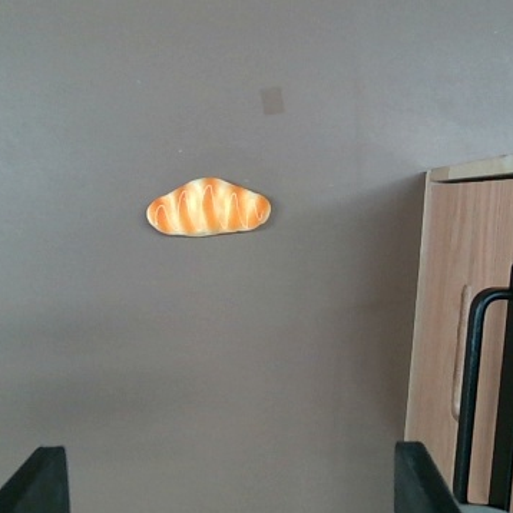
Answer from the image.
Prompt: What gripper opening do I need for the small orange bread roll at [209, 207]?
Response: 0.064 m

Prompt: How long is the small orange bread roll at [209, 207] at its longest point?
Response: 0.137 m

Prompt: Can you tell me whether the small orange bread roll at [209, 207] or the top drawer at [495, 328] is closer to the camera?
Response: the top drawer

